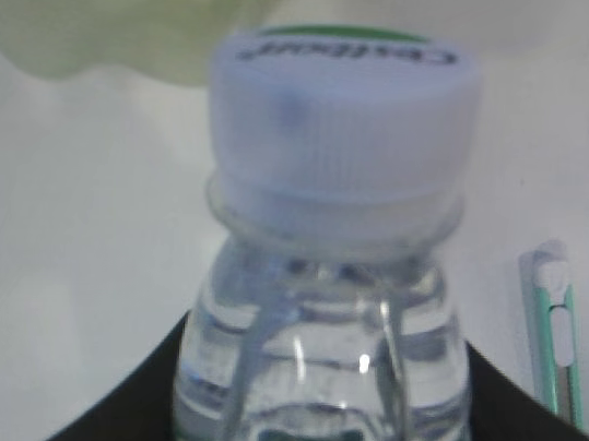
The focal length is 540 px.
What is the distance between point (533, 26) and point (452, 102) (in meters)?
0.051

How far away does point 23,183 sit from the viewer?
29.7 centimetres

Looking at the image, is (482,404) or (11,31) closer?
(482,404)

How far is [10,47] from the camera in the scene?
11.32 inches

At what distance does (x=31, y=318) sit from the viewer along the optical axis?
30.6 cm

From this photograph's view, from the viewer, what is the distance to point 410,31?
0.263 metres

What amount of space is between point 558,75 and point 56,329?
0.965 ft

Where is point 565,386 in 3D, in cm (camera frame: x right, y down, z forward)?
(13.4, 8.2, 26.7)

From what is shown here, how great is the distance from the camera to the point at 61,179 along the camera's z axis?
294 mm

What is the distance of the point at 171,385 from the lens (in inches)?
3.47

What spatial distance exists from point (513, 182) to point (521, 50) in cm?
6.4

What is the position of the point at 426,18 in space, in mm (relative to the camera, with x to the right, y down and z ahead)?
(65, -99, 261)

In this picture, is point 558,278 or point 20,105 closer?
point 558,278

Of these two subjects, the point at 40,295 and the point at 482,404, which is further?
the point at 40,295

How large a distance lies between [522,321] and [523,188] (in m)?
0.068

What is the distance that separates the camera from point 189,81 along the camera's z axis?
27.9cm

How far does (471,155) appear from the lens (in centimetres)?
26.7

